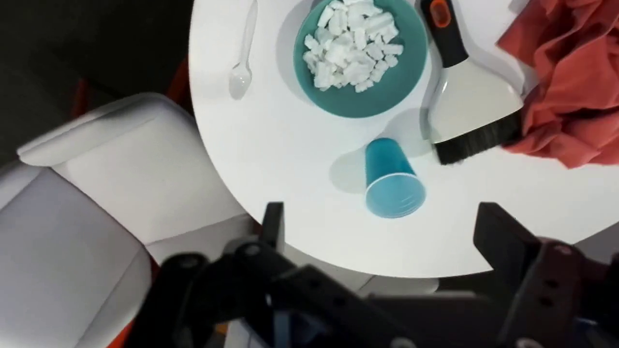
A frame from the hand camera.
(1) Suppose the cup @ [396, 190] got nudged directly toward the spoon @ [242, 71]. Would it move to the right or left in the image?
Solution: left
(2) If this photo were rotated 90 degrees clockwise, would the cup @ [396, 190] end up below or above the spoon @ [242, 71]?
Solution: below
